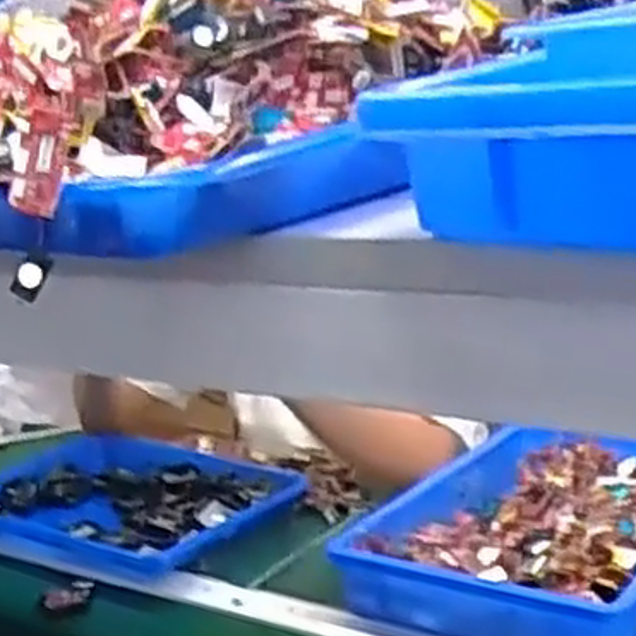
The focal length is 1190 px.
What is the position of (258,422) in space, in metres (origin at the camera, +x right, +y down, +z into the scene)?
(-0.070, 0.122, 1.392)

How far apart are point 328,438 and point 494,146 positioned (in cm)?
91.1

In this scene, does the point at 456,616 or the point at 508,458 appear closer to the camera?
the point at 456,616

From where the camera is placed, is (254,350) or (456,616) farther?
(456,616)

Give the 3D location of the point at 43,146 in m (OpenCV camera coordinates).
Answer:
(-0.079, -0.049, 0.344)

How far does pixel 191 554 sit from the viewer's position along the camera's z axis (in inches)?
41.42

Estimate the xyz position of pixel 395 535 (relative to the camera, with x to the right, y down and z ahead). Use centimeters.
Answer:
(6.3, 17.9, 98.3)

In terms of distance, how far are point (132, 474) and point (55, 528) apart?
0.400 feet

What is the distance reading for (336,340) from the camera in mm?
432

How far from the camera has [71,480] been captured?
1.21 m

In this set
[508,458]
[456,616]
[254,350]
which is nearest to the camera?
[254,350]

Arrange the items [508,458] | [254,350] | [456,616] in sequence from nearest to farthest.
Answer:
[254,350]
[456,616]
[508,458]

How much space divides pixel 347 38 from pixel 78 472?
0.87 meters

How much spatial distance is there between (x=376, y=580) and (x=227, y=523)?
20.5 centimetres

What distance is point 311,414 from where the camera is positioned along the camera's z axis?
3.952 ft

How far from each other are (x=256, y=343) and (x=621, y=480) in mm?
679

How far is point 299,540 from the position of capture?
3.637 ft

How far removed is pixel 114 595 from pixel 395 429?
1.147 feet

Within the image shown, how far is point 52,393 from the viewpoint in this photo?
4.676 ft

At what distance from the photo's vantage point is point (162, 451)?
1275 millimetres

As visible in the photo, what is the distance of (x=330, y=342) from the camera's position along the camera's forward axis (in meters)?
0.43

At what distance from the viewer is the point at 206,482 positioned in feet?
3.86
